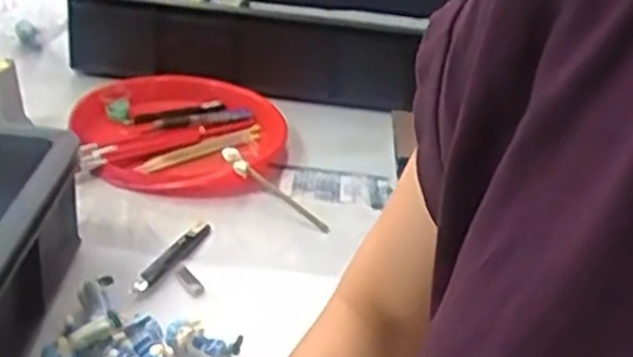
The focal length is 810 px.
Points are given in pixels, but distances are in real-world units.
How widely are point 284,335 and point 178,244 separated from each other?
0.473ft

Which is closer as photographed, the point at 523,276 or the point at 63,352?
the point at 523,276

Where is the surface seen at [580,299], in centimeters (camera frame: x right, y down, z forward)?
(7.5, 3.5, 23.1)

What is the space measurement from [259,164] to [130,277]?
0.862 feet

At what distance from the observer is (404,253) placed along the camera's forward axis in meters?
0.386

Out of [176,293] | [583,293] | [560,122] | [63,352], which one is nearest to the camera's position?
[583,293]

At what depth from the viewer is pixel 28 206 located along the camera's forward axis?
0.626 metres

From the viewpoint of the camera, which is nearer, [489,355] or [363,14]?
[489,355]

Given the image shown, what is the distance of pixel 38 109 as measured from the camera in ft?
3.317

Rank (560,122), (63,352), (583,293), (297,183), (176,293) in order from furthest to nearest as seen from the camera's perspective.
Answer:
(297,183)
(176,293)
(63,352)
(560,122)
(583,293)

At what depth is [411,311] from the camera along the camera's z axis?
14.98 inches

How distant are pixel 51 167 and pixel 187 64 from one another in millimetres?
508

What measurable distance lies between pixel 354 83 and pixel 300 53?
0.389 feet

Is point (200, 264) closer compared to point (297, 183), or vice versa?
point (200, 264)

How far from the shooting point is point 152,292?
73.5 cm

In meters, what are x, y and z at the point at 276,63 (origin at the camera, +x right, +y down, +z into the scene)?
(-0.060, -0.175, 1.234)

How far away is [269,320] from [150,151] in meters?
0.318

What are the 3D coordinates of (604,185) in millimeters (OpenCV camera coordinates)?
(82, 2, 231)

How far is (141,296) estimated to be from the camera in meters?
0.727

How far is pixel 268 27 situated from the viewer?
4.310 feet

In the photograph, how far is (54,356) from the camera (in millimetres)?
614

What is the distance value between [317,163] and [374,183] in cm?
8.4

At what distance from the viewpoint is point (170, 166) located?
0.970m
